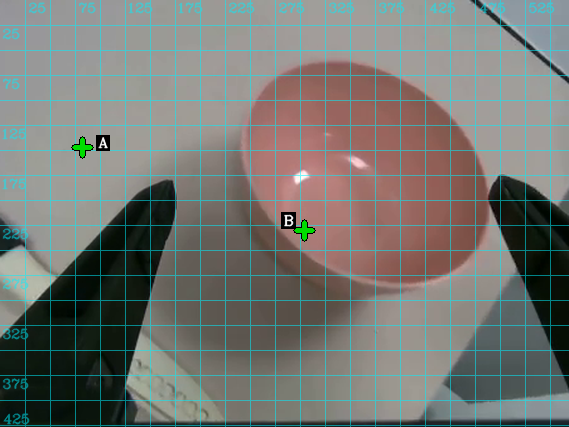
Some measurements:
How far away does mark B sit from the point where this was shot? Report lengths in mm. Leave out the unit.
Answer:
285
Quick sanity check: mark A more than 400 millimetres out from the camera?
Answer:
no
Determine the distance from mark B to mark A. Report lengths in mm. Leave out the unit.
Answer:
157
